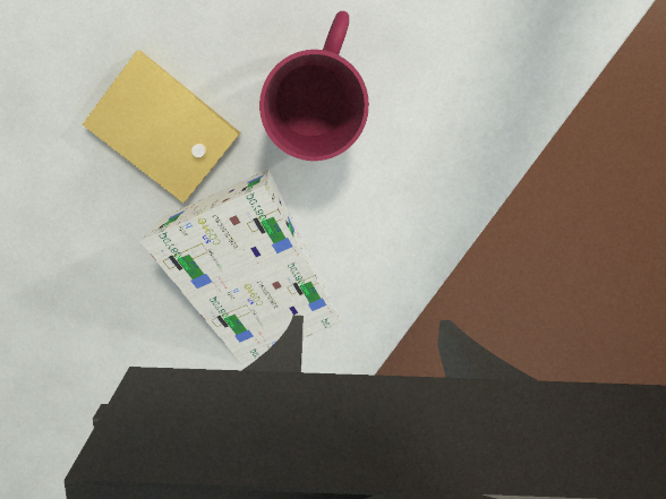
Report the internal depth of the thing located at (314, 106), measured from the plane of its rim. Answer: 8 cm
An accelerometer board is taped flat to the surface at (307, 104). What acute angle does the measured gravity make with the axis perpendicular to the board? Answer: 0°
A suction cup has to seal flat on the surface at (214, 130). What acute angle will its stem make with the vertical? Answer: 0°
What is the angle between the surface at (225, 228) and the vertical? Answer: 64°
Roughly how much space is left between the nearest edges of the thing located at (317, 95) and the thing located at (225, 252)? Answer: 3 cm
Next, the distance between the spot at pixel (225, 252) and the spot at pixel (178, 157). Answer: 9 cm
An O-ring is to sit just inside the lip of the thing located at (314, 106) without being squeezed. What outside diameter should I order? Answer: 7 cm
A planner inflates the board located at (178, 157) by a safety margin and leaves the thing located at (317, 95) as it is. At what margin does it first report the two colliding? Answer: 3 cm
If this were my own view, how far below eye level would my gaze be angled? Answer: 72°
